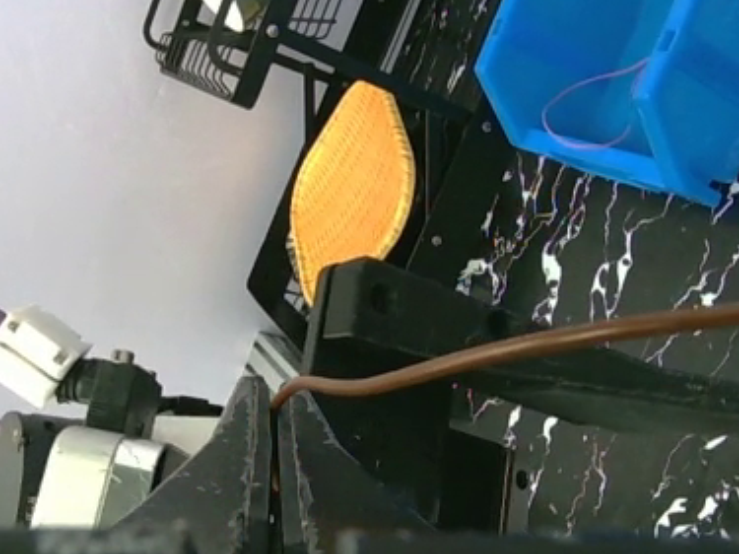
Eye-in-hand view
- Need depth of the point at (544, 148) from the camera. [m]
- 0.553 metres
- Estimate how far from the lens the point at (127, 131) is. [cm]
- 78.0 centimetres
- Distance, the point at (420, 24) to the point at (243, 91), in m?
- 0.348 metres
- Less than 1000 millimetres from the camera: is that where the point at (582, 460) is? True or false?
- true
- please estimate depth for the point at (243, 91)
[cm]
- 52.2 centimetres
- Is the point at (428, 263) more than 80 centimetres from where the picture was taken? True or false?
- false
